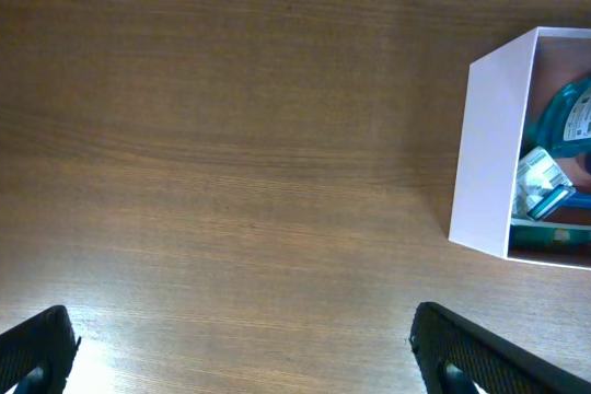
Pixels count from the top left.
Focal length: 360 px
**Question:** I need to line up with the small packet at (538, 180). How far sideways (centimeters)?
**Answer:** From here, 28.7 cm to the right.

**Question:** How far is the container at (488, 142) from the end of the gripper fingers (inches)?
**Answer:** About 13.2 in from the container at (488, 142).

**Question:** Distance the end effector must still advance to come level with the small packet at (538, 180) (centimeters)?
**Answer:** Around 25.0 cm forward.

